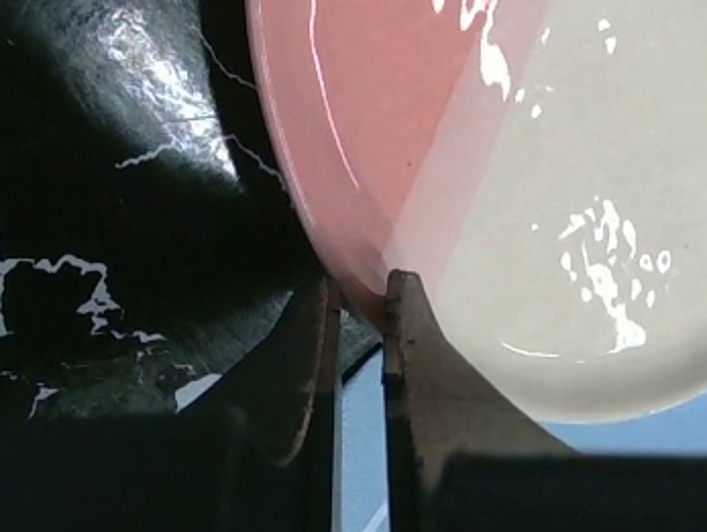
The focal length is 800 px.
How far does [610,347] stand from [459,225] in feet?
0.20

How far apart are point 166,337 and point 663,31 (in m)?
0.13

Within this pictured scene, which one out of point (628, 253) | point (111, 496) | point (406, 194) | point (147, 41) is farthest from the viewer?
point (628, 253)

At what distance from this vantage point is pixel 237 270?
0.15m

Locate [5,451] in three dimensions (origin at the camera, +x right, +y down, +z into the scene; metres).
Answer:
(-0.015, 0.008, 0.035)

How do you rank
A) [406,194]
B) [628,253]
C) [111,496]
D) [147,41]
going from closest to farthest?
1. [111,496]
2. [147,41]
3. [406,194]
4. [628,253]

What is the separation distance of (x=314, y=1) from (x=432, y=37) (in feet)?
0.09

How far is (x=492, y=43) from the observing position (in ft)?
0.52

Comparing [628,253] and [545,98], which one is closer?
[545,98]

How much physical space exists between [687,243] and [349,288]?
10.4 centimetres

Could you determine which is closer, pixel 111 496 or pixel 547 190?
pixel 111 496

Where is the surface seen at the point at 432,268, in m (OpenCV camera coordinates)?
(0.017, 0.000, 0.169)

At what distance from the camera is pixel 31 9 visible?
0.396 feet

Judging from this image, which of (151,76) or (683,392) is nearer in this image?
(151,76)

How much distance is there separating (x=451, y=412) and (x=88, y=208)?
0.08 m

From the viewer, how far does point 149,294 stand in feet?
0.48

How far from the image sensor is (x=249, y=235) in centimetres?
15.0

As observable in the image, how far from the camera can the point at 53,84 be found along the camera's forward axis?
0.413ft

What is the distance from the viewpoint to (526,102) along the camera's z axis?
166mm

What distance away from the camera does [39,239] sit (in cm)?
13.3

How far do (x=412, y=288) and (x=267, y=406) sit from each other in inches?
2.43

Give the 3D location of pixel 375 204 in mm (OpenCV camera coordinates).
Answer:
(4, -12, 156)

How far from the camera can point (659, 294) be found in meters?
0.20
